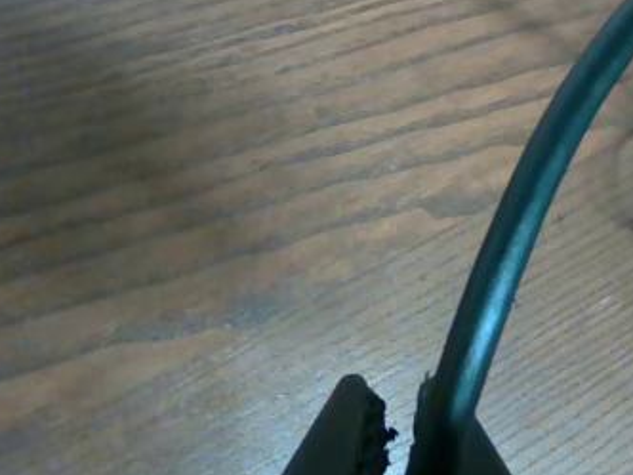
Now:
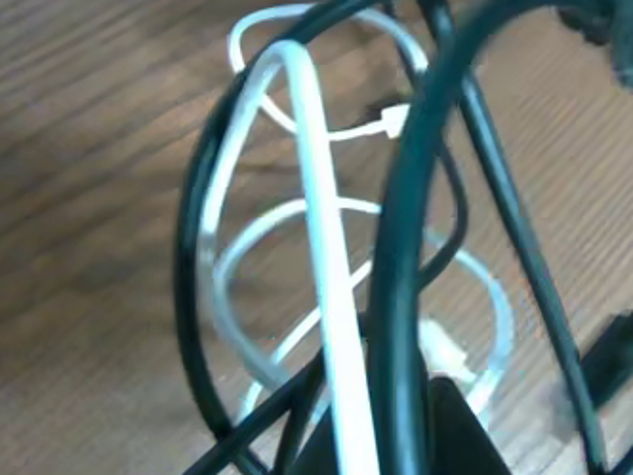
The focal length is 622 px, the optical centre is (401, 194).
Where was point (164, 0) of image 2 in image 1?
out of view
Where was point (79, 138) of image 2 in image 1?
[451, 72]
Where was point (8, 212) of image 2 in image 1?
[383, 122]
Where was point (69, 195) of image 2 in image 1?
[435, 122]
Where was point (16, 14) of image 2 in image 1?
out of view
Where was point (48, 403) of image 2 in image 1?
[387, 308]
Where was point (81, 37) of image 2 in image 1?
out of view
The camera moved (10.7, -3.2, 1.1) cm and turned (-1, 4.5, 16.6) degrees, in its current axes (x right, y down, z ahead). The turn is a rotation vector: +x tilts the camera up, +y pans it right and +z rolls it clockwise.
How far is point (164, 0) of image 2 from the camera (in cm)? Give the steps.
Match in image 1: out of view, so can't triangulate
Estimated depth: about 25.8 cm
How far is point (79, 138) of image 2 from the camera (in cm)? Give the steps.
Match in image 1: (451, 72)
Lens distortion: small
With the camera's turn undone = (451, 72) rotated by (1, -4.5, -16.6) degrees = (364, 59)
Parallax in x = 364 - 79 = 285 px
Pixels from centre = 364 - 401 = -37 px
Depth = (focal length * move right - pixels from centre * move ahead) / parallax = (622 * 10.7 - (-37) * 1.1) / 285 = (6655.4 - (-40.7)) / 285 = 6696.1 / 285 = 23.5 cm
